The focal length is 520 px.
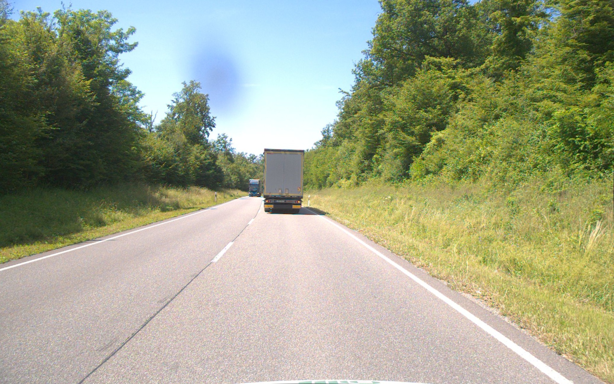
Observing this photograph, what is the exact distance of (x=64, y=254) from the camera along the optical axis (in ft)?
40.3

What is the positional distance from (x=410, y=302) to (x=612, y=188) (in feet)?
34.8

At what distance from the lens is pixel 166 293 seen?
7.68 metres

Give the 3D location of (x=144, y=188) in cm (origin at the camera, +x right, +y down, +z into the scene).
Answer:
(-1353, -2, 4167)

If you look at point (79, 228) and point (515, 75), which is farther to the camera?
point (515, 75)

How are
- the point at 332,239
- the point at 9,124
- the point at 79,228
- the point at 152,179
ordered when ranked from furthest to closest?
the point at 152,179, the point at 9,124, the point at 79,228, the point at 332,239

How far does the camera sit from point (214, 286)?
818cm

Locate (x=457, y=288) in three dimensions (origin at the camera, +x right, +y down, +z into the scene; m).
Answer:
(2.31, 1.50, 8.21)

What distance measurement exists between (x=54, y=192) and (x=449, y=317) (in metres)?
24.3

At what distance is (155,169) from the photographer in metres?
52.5

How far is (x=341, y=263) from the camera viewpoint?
11.0 meters

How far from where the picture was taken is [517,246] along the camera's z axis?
40.9ft

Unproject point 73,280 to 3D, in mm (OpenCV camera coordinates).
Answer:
(-4035, 1467, 8715)

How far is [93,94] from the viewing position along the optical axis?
1388 inches

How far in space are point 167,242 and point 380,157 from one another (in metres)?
47.9

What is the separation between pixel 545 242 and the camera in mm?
11707

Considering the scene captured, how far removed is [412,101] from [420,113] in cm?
381

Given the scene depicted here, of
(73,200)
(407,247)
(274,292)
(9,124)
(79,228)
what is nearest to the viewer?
(274,292)

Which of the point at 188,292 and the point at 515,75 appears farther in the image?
the point at 515,75

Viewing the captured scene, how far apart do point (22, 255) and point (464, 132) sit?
2638 cm

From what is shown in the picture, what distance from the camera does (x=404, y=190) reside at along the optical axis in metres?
39.1

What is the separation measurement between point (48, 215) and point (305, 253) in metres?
13.6

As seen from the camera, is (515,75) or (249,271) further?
(515,75)
